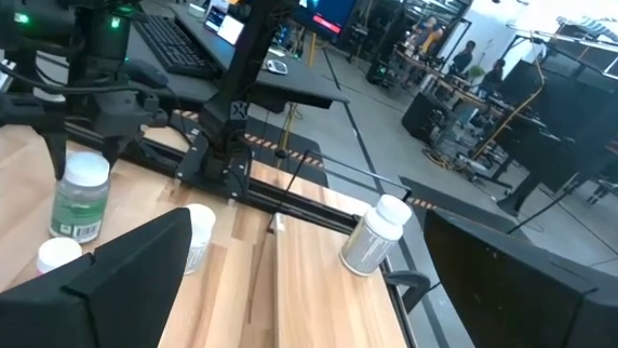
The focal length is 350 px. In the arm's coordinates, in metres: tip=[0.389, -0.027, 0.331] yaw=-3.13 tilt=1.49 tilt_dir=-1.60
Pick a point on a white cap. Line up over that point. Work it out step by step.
White cap: pixel (85, 173)
Going straight down, the gripper lands: below the image
Error right in the image ≈ -0.169 m
Error up in the image ≈ 0.279 m
Image right, in the arm's axes = (cos(yaw), sin(yaw)) = (cos(-3.13), sin(-3.13)) = (-1.000, -0.012)
Image up, in the arm's axes = (-sin(yaw), cos(yaw)) = (0.012, -1.000)
Move = error right · image right + error up · image up = -0.169 · (-1.000, -0.012) + 0.279 · (0.012, -1.000) = (0.172, -0.277) m
Goal = tip + move = (0.389, -0.027) + (0.172, -0.277) = (0.561, -0.304) m
Length of the move = √(0.172² + (-0.277)²) = 0.326 m
Lined up to begin with (within 0.02 m)? 0.326 ≥ 0.02, so no
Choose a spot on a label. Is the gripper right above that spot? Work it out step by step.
Label: pixel (77, 216)
Going straight down, the gripper lands: below the image
Error right in the image ≈ -0.165 m
Error up in the image ≈ 0.270 m
Image right, in the arm's axes = (cos(yaw), sin(yaw)) = (cos(-3.13), sin(-3.13)) = (-1.000, -0.012)
Image up, in the arm's axes = (-sin(yaw), cos(yaw)) = (0.012, -1.000)
Move = error right · image right + error up · image up = -0.165 · (-1.000, -0.012) + 0.270 · (0.012, -1.000) = (0.168, -0.268) m
Goal = tip + move = (0.389, -0.027) + (0.168, -0.268) = (0.557, -0.295) m
Length of the move = √(0.168² + (-0.268)²) = 0.316 m
Lined up (within 0.02 m)? 0.316 ≥ 0.02, so no
